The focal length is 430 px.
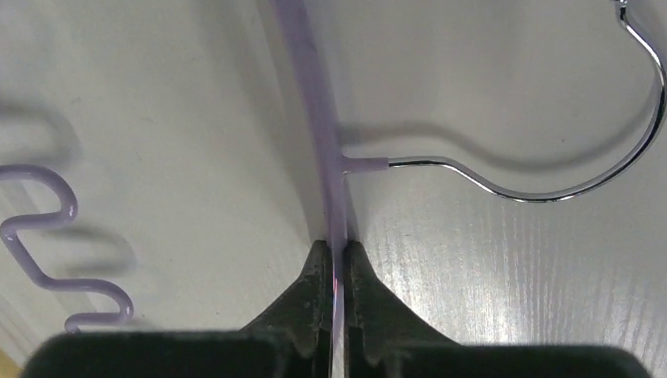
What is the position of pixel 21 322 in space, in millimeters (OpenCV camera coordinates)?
(-139, 60, 191)

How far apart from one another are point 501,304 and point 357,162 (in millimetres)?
79

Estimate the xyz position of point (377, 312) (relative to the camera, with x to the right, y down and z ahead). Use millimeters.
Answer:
(9, 24, 84)

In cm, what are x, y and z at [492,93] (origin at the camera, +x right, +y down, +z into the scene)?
(4.3, -2.6, 11.5)

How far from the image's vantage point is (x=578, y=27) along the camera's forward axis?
0.342 ft

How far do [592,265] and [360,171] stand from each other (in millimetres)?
86

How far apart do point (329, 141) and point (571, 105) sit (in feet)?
0.221

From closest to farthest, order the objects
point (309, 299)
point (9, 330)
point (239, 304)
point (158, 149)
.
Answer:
point (309, 299) < point (158, 149) < point (239, 304) < point (9, 330)

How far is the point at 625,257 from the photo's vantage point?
0.139 metres

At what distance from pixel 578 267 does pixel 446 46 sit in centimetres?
9.0

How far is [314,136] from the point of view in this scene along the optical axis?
0.128 meters

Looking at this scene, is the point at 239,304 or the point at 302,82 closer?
the point at 302,82

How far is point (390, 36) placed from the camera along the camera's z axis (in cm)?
11.0

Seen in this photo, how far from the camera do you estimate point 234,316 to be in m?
0.174

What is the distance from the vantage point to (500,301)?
15.5 cm

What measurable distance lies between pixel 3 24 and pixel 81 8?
0.080 feet

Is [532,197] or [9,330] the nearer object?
[532,197]

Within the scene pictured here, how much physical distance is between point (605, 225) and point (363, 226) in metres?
0.077

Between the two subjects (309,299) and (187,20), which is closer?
(309,299)

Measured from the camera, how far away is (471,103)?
0.117 meters

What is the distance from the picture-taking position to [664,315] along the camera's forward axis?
0.493 feet

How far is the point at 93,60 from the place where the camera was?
0.123 m

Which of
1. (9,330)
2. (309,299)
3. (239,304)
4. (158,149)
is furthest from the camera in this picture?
(9,330)
